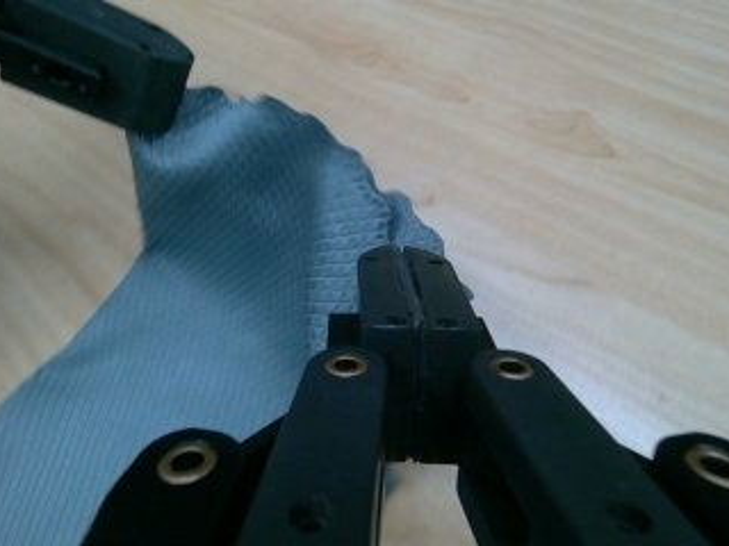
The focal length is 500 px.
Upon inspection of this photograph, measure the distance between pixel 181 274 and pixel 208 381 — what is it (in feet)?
0.148

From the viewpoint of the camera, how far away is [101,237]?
0.672ft

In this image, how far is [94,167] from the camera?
0.746 ft

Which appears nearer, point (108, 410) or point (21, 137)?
point (108, 410)

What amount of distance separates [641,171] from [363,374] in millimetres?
177

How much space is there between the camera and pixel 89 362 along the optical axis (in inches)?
6.81

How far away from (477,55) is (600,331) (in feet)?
0.492

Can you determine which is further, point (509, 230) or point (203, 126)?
point (509, 230)

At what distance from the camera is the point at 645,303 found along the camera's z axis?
167 mm

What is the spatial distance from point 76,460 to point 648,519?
16.4cm

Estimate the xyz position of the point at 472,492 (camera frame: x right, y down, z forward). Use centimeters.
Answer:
(1.6, 3.3, 7.4)

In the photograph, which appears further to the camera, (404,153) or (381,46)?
(381,46)

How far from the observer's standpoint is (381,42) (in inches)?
10.04

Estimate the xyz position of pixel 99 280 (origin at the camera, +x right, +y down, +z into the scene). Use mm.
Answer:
(-105, 3, 193)

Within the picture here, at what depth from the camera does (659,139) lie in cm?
20.4

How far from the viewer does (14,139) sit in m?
0.243

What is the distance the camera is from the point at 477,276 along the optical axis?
17.9 centimetres
